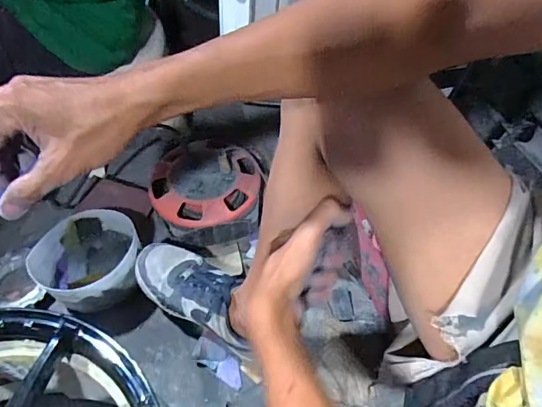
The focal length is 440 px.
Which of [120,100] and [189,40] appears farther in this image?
[189,40]

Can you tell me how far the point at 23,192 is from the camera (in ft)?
1.067

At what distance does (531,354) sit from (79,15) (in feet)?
2.203

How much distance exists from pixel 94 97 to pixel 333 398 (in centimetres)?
54.2

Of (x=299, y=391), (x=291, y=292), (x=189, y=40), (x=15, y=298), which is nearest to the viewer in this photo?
(x=299, y=391)

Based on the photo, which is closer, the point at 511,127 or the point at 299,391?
the point at 299,391

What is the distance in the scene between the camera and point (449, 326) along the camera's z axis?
37.8cm

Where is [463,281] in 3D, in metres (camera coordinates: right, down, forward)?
(0.170, 0.069, 0.380)

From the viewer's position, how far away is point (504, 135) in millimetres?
675

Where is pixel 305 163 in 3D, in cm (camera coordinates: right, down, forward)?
(3.6, -4.2, 45.4)

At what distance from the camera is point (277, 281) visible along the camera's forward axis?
1.144ft

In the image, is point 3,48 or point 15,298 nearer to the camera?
point 3,48

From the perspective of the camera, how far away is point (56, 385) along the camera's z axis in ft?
2.095

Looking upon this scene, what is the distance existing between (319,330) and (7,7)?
0.642 m

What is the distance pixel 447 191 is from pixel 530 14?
0.159m

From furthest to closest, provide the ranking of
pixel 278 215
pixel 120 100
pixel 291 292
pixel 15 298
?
pixel 15 298 → pixel 278 215 → pixel 291 292 → pixel 120 100

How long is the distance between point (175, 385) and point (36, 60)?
0.525 metres

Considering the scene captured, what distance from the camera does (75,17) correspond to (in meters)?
0.626

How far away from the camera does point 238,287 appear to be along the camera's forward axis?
24.23 inches

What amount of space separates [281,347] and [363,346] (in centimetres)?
45.0

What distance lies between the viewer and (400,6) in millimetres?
299

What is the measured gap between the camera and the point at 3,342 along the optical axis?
530 millimetres

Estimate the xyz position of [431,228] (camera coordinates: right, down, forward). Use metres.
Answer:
(0.144, 0.022, 0.387)
